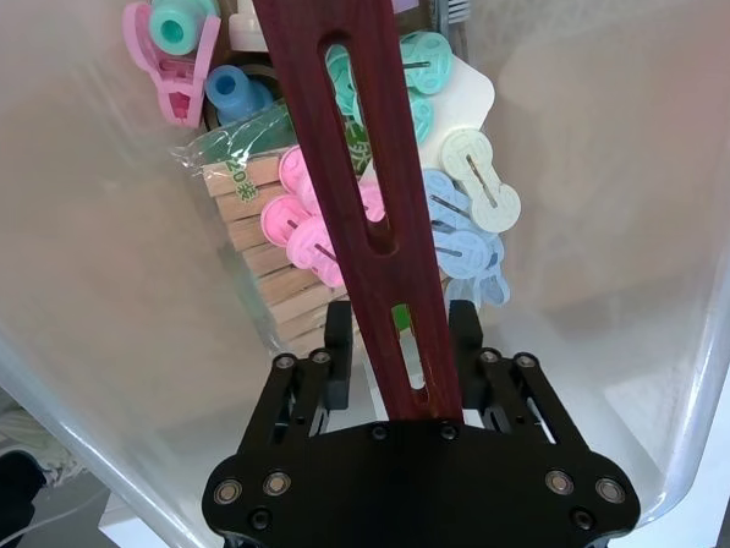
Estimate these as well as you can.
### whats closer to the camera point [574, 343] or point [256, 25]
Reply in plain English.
Comparing how far point [574, 343] and point [256, 25] are from the camera, the nearer is point [256, 25].

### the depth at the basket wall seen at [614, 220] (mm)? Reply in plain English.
The estimated depth of the basket wall seen at [614, 220] from the camera is 293 millimeters.

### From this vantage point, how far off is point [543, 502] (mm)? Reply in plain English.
Seen from the camera, point [543, 502] lies at a depth of 104 millimeters.

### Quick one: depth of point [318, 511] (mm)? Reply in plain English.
Point [318, 511] sits 104 millimeters from the camera.

